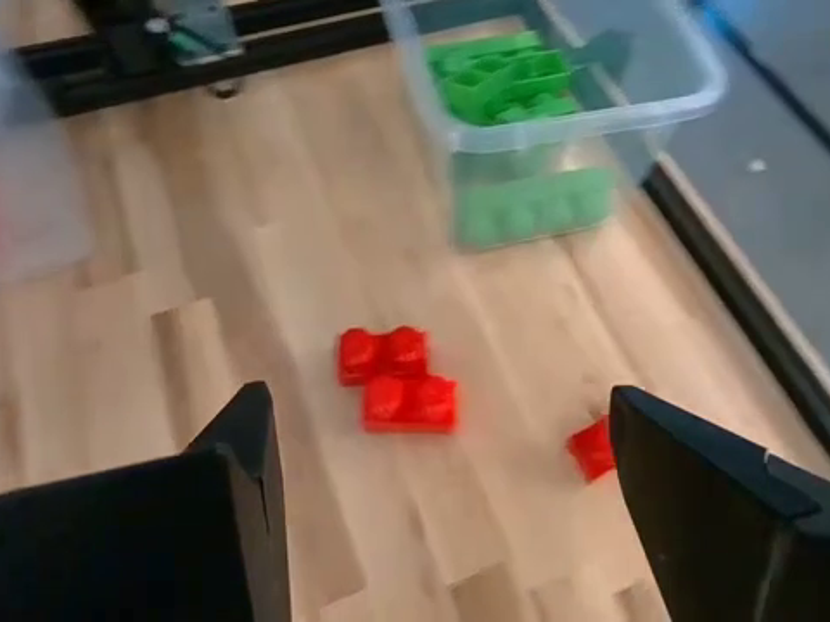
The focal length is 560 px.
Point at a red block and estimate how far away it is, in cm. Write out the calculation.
Location: (587, 446)
Edges: (583, 428), (607, 468)
Span in pixels = √((607 − 583)² + (468 − 428)²) = 47 px
Physical span ≈ 2.8 cm
Depth = focal length × physical span ÷ span in pixels = 560 × 2.8 ÷ 47 = 33.4 cm
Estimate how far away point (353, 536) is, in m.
0.35
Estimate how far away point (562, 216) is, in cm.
44.1
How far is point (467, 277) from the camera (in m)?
0.43
